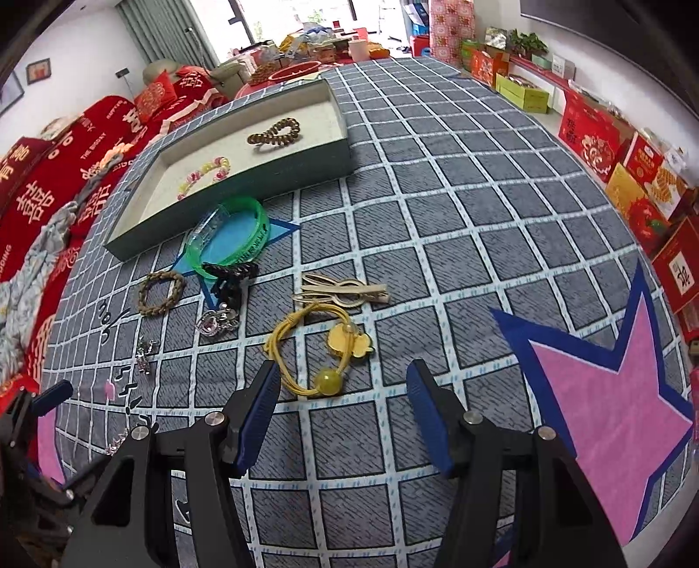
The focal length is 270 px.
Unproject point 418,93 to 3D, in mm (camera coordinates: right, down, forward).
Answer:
(102, -275, 273)

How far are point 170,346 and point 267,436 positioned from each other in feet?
0.34

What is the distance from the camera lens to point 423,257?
157mm

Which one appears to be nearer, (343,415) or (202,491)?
(202,491)

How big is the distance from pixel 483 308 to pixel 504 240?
5.4cm

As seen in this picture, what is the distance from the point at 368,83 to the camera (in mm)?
320

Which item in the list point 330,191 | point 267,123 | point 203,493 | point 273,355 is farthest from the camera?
point 267,123

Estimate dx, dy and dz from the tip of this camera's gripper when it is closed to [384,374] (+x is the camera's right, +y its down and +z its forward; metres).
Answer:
(0.020, 0.001, 0.000)

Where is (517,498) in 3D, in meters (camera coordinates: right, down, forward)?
(0.054, 0.061, 0.052)

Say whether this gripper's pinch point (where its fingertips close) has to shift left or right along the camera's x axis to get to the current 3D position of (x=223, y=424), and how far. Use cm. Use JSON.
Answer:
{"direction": "left", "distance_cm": 3.8}

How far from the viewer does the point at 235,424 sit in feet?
0.24

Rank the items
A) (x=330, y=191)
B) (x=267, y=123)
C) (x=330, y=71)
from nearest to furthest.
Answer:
(x=330, y=191), (x=267, y=123), (x=330, y=71)

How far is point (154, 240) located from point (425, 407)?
283 millimetres

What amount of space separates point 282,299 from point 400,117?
23.8 cm

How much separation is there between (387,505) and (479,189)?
212 mm

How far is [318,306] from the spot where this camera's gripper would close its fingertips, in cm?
4.1

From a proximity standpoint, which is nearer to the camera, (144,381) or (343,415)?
(343,415)

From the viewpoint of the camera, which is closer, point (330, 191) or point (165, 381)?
point (165, 381)

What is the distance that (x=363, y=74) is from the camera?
35.0cm

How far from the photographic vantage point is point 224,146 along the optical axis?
0.975 feet

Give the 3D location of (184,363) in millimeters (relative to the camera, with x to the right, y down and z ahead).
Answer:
(-109, 45, 159)

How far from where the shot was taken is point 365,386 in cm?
12.9

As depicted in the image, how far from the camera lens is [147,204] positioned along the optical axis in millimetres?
290

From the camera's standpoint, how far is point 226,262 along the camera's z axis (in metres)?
0.17

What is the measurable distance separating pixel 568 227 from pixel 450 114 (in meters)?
0.19

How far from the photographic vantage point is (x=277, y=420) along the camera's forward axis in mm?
129

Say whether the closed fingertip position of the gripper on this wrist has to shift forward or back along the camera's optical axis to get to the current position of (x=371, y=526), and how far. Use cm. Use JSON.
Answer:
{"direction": "back", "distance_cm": 3.4}
